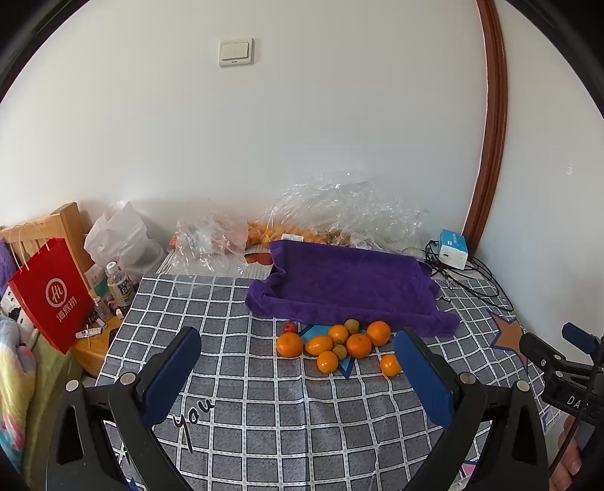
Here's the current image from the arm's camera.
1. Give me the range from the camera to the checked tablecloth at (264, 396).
About 27 centimetres.
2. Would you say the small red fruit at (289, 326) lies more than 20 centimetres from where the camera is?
yes
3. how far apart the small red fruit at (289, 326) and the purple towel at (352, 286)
Just about 17 centimetres.
